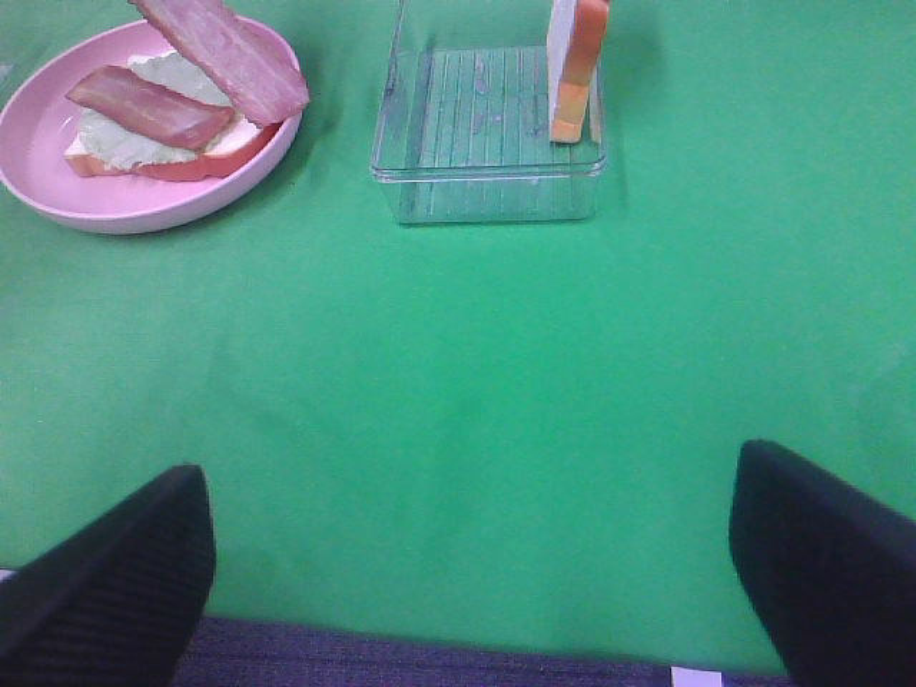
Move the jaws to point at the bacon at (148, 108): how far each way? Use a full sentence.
The end effector points straight at the bacon at (148, 108) after shifting 19.0 centimetres to the left and 3.4 centimetres up.
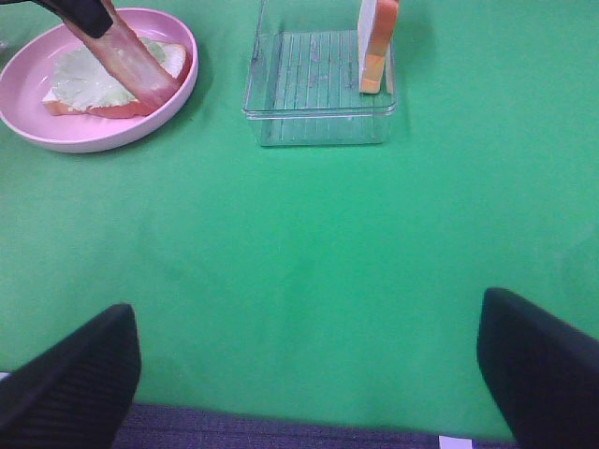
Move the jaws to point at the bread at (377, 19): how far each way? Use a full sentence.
The end effector points straight at the bread at (377, 19) after shifting 7.1 centimetres to the right and 8.0 centimetres up.
